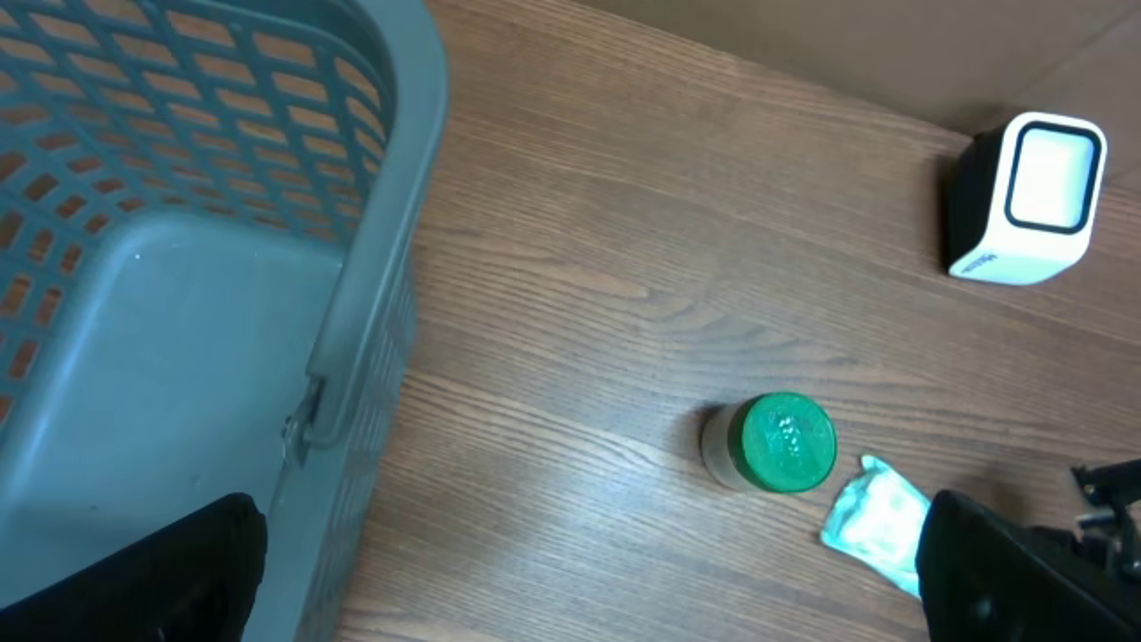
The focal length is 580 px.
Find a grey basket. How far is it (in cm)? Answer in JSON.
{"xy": [223, 125], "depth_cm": 29.9}
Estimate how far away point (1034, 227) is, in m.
0.461
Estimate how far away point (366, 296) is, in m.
0.173
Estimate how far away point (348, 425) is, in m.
0.176
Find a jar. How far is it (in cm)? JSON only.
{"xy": [771, 446], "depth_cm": 37.2}
